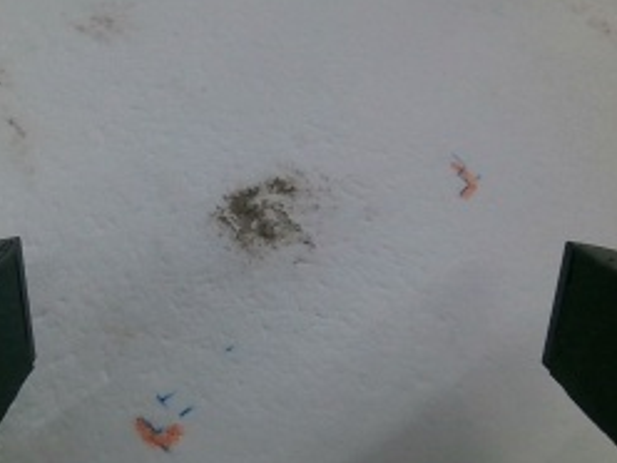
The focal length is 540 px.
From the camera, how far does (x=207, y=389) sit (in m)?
0.108

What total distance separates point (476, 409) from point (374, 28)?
0.115m

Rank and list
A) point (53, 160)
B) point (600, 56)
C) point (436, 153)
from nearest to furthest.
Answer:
point (53, 160) → point (436, 153) → point (600, 56)

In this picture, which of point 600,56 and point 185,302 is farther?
point 600,56

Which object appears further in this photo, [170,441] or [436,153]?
[436,153]

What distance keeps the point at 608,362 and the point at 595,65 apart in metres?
0.133

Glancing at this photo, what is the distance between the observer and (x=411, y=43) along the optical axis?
173 millimetres

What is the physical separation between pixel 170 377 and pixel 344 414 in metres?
0.037

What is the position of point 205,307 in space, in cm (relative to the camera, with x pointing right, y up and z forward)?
(-2.3, -1.7, 11.7)

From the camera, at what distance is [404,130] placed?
0.155m

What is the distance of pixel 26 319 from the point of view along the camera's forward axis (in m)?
0.083

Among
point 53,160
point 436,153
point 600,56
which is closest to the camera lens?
point 53,160

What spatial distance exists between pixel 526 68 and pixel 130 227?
13.3cm

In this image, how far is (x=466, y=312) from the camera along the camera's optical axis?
13.2 cm

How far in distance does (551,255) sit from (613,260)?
59mm

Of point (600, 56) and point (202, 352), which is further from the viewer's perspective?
point (600, 56)

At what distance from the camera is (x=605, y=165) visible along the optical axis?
16.6 cm

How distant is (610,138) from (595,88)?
0.065 feet

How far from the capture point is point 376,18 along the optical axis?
0.175 meters

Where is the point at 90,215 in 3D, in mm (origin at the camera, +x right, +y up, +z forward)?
(-51, 4, 120)

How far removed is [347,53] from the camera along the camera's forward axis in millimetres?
164

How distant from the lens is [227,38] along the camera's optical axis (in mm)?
156

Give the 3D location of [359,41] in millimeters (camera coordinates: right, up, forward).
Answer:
(15, 58, 168)
